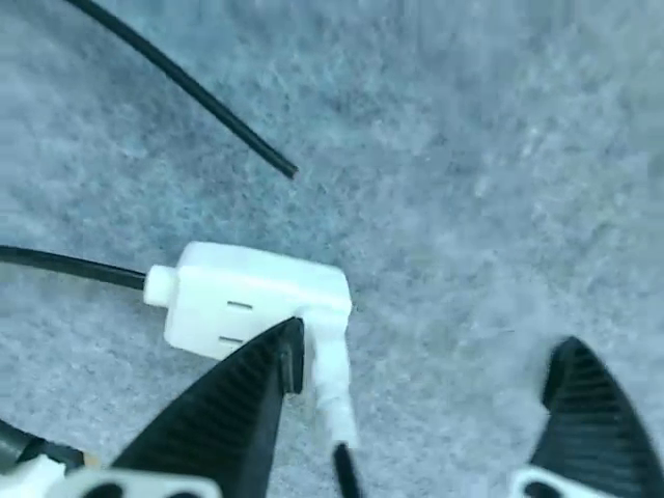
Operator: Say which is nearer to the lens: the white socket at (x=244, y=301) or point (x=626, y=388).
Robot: the white socket at (x=244, y=301)
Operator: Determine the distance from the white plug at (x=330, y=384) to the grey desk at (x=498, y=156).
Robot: 74 mm
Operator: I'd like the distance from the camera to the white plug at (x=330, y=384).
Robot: 118 mm
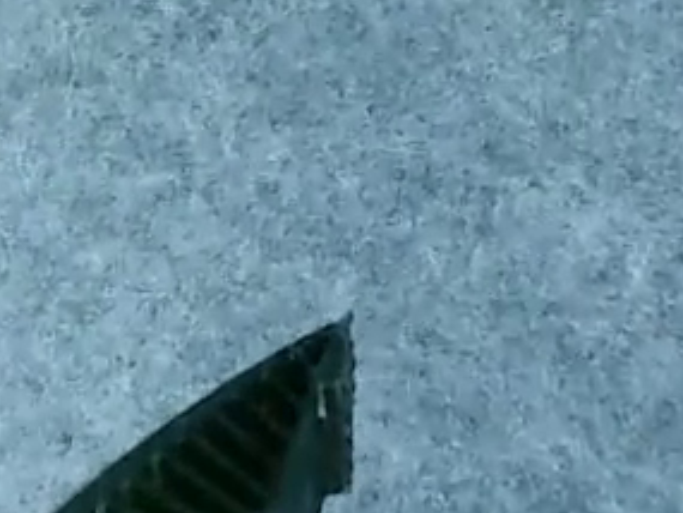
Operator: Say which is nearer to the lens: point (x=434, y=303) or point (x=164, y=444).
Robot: point (x=164, y=444)
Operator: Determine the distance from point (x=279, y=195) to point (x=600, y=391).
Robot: 64 mm
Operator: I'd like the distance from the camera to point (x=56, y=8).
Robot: 203 mm
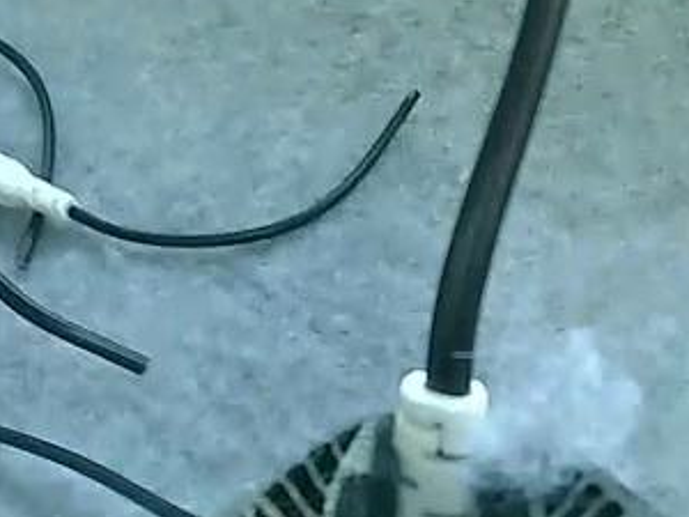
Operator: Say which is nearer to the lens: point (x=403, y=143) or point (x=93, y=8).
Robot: point (x=403, y=143)
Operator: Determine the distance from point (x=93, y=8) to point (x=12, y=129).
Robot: 55 mm
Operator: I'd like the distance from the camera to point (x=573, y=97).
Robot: 318 mm
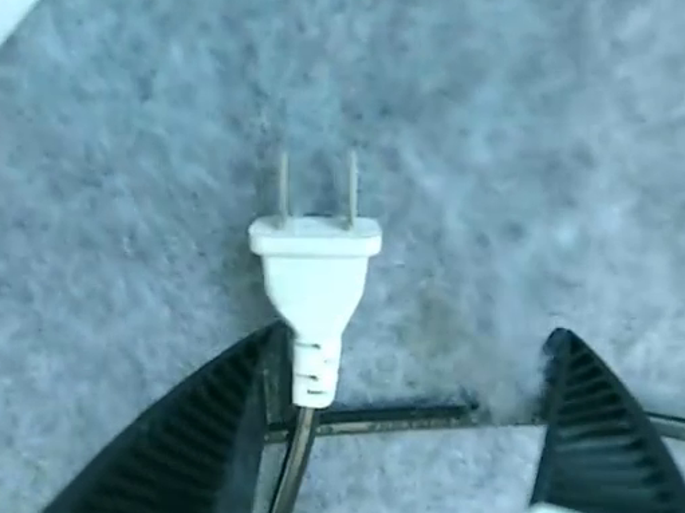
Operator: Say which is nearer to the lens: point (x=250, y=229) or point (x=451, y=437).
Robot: point (x=250, y=229)
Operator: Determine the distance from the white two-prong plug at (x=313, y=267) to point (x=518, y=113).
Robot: 48 mm
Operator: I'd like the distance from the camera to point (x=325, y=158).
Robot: 113 mm
